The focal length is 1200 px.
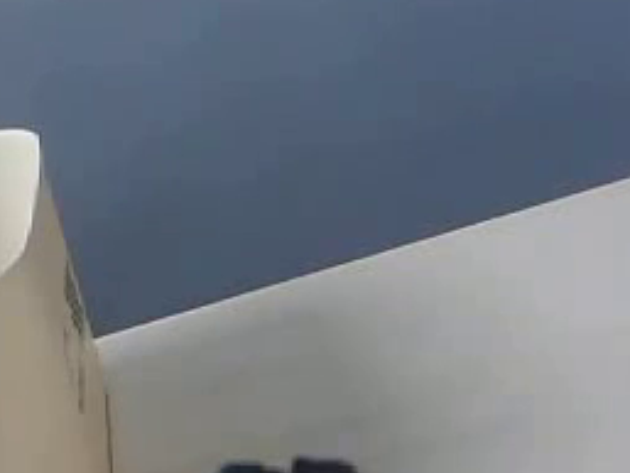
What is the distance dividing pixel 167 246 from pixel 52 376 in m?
0.548

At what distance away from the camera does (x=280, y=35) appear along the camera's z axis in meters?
0.954

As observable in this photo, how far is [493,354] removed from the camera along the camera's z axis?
56.8cm

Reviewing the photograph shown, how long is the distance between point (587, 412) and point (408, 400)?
0.272 ft

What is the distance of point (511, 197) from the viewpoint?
3.385ft

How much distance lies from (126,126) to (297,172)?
0.477 ft

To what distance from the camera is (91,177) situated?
3.188 ft

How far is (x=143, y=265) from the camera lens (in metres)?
1.005

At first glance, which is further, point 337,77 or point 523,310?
point 337,77

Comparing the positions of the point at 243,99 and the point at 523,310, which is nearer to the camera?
the point at 523,310

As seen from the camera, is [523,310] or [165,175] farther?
[165,175]

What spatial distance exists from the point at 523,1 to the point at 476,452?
21.91 inches

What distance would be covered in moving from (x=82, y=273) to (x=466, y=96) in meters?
0.350

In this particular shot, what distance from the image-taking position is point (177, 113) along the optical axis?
0.964 m

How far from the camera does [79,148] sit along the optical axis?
0.961 meters

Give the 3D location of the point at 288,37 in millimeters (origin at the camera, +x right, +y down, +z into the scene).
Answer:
(-21, -158, 955)

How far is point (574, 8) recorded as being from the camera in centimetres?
98.2

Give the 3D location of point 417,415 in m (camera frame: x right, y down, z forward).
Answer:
(0.046, 0.079, 0.537)

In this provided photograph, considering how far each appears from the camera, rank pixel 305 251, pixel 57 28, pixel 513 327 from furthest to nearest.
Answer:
pixel 305 251, pixel 57 28, pixel 513 327

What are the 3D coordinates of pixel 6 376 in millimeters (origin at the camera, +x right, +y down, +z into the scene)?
(-109, 49, 427)

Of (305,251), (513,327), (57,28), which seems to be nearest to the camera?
(513,327)

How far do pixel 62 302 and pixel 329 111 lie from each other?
1.692 ft

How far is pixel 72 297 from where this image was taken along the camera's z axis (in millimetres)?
542
